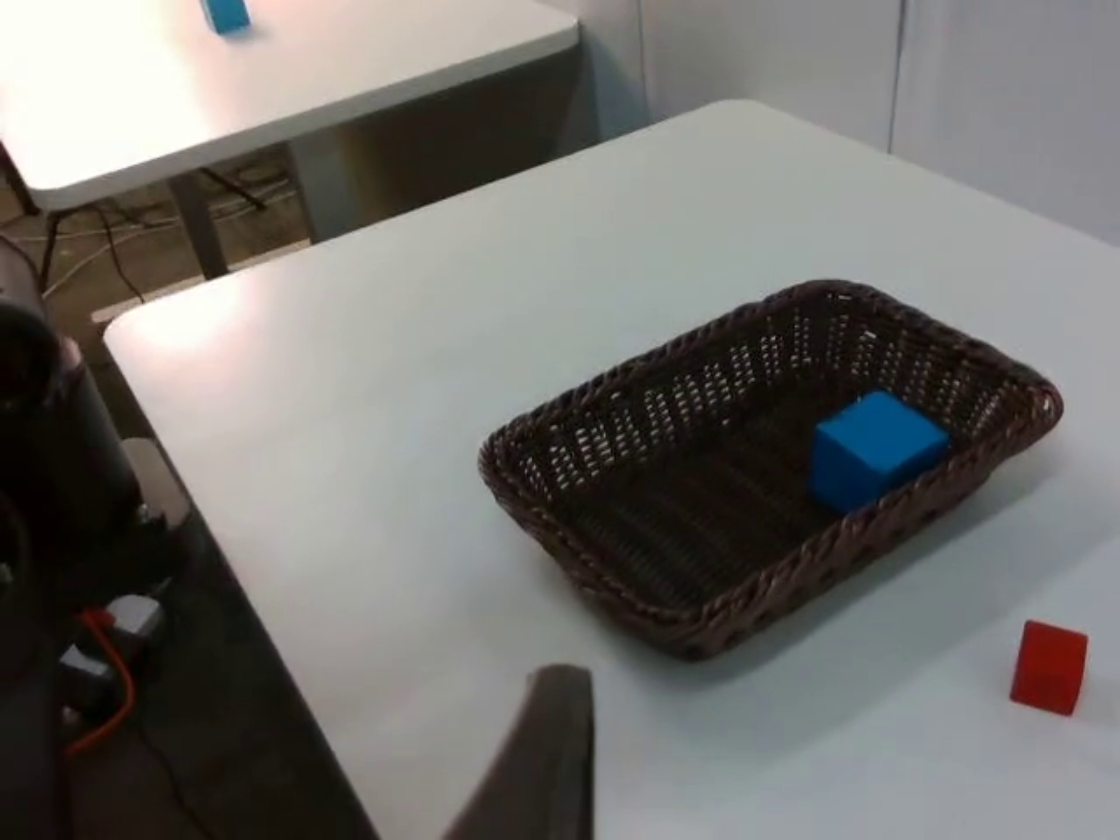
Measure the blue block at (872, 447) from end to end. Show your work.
Physical size ≈ 7.2 cm
Endpoints: (811, 484), (924, 417)
Size in pixels = √((924 − 811)² + (484 − 417)²) = 131 px
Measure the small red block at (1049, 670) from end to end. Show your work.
Physical size ≈ 3.9 cm
Endpoints: (1041, 708), (1059, 627)
Size in pixels = √((1059 − 1041)² + (708 − 627)²) = 83 px
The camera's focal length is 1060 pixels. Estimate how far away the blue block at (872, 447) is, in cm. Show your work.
Distance from the camera = focal length × physical size ÷ size in pixels = 1060 × 7.2 ÷ 131 = 58.3 cm
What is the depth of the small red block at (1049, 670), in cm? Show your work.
Distance from the camera = focal length × physical size ÷ size in pixels = 1060 × 3.9 ÷ 83 = 49.8 cm
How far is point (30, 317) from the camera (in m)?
0.485
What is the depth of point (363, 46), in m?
1.387
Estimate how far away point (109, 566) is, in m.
0.556
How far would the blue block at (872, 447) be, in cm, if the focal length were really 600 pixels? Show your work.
Distance from the camera = focal length × physical size ÷ size in pixels = 600 × 7.2 ÷ 131 = 33.0 cm
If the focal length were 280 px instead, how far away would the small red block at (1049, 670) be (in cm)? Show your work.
Distance from the camera = focal length × physical size ÷ size in pixels = 280 × 3.9 ÷ 83 = 13.2 cm
